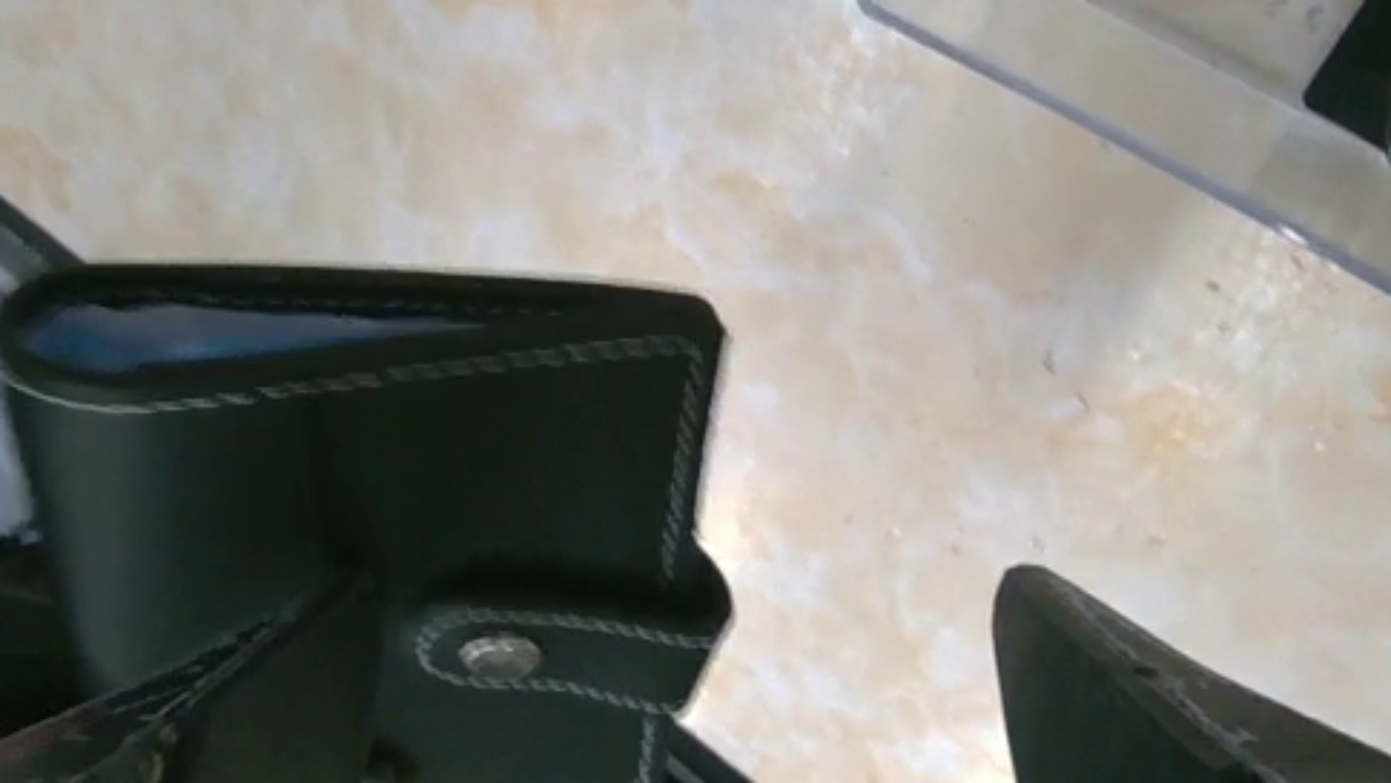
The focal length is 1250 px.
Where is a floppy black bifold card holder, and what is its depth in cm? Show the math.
Location: (302, 431)
Edge pixels: (43, 530), (694, 542)
Apparent span = sqrt((694 - 43)^2 + (542 - 530)^2) = 651 px
Actual span ≈ 7.4 cm
Distance from the camera = focal length * actual span / apparent span = 1250 * 7.4 / 651 = 14.2 cm
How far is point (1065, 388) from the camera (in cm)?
27.8
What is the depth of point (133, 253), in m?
0.50
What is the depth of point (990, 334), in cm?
28.4
